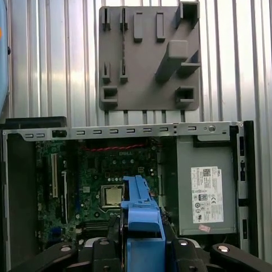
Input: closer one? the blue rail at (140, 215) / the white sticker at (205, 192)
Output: blue rail
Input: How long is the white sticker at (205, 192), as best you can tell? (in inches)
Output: 3.1
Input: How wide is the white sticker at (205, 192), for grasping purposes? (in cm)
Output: 4.2
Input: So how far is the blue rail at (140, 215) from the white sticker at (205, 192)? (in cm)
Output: 20.4
